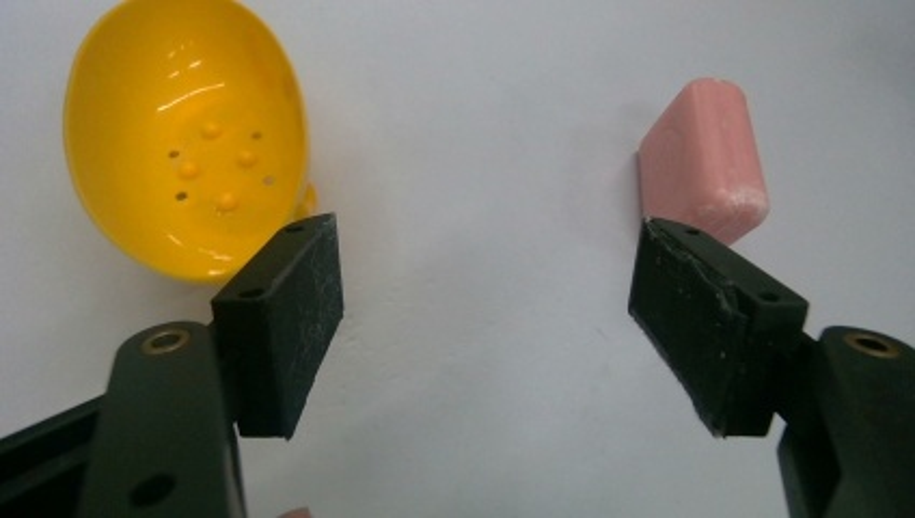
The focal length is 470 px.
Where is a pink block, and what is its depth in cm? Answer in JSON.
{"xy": [700, 169], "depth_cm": 19.0}
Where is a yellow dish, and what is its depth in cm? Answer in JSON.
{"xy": [186, 132], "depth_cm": 18.7}
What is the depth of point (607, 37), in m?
0.297
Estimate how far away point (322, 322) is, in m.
0.097
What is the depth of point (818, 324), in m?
0.220
